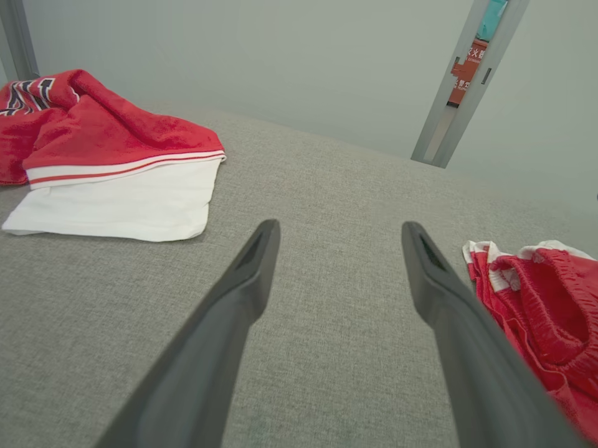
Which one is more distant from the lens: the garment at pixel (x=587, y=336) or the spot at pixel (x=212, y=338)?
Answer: garment at pixel (x=587, y=336)
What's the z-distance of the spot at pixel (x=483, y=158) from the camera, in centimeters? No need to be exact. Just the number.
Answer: 72
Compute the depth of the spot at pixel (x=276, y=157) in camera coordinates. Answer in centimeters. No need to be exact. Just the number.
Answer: 37
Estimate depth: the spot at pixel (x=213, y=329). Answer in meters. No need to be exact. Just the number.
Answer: 0.07
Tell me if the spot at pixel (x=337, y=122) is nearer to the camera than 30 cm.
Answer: No
